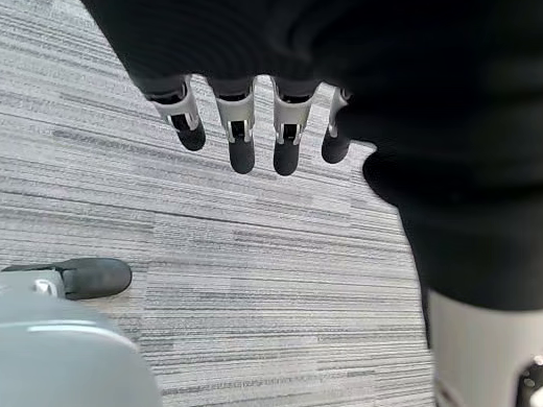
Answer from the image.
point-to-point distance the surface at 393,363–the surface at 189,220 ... 55 centimeters
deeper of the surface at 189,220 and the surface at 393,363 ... the surface at 393,363
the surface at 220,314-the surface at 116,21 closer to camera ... the surface at 116,21
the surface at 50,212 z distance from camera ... 48 centimeters
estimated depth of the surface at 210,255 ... 55 centimeters
